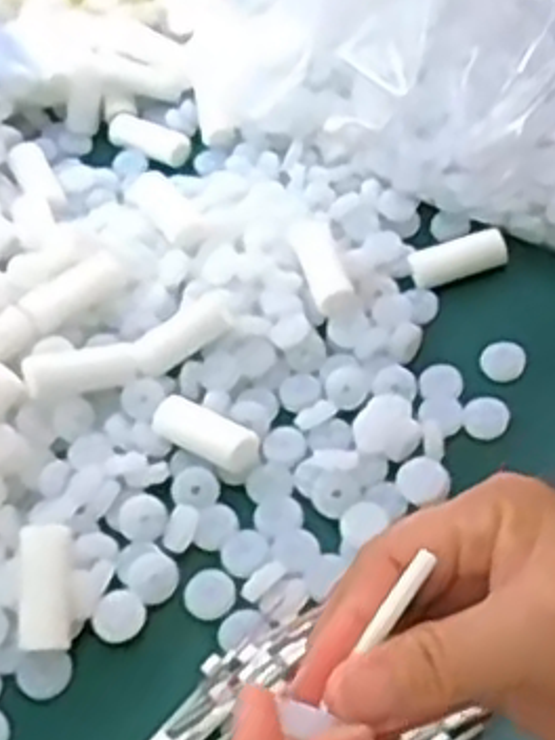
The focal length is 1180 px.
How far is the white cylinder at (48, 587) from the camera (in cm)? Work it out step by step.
Edge pixels: (45, 524), (44, 651)
Physical size ≈ 5.2 cm
Size in the image = sqrt((45 - 44)^2 + (651 - 524)^2) = 127 px
Depth = focal length * physical size / size in the image = 1180 * 5.2 / 127 = 48.3 cm
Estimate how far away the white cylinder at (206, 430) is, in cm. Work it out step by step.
Edge pixels: (155, 408), (259, 462)
Physical size ≈ 5.3 cm
Size in the image = sqrt((259 - 155)^2 + (462 - 408)^2) = 117 px
Depth = focal length * physical size / size in the image = 1180 * 5.3 / 117 = 53.5 cm
